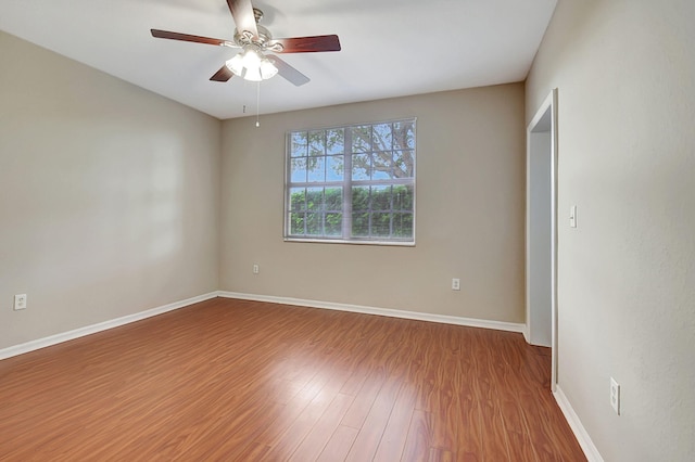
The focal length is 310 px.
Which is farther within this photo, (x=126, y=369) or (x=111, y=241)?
(x=111, y=241)

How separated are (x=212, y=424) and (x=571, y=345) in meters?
2.02

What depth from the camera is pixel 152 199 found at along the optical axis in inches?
138

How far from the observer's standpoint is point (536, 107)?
2518mm

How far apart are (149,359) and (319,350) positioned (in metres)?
1.34

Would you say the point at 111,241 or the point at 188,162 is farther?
the point at 188,162

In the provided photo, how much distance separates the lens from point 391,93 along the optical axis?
3.44 metres

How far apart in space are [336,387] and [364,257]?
1.82 m

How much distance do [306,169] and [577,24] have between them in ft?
9.89

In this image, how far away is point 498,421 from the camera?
171 centimetres

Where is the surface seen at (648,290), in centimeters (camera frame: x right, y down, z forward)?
(100, 20, 101)

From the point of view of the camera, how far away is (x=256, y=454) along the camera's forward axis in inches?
56.4

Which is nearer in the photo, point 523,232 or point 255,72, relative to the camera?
point 255,72

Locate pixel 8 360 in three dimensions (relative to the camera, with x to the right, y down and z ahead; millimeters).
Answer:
(-2613, 999, 2355)

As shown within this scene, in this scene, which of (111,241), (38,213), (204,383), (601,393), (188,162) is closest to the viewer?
(601,393)

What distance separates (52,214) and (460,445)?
3537 millimetres

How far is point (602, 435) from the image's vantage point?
133 centimetres

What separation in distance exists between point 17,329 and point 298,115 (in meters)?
3.44

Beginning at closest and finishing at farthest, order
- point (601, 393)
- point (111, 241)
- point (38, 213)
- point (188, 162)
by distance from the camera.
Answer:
point (601, 393) → point (38, 213) → point (111, 241) → point (188, 162)

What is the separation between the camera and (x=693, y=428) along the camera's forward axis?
811mm

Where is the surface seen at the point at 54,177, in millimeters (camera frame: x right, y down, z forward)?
(-2547, -468, 2662)

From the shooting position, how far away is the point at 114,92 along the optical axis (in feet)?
10.1

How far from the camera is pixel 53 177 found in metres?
2.65
